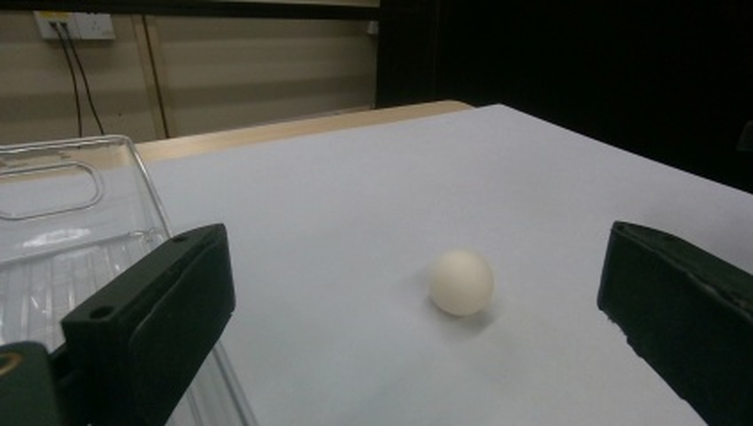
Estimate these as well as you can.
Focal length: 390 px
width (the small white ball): 0.037 m
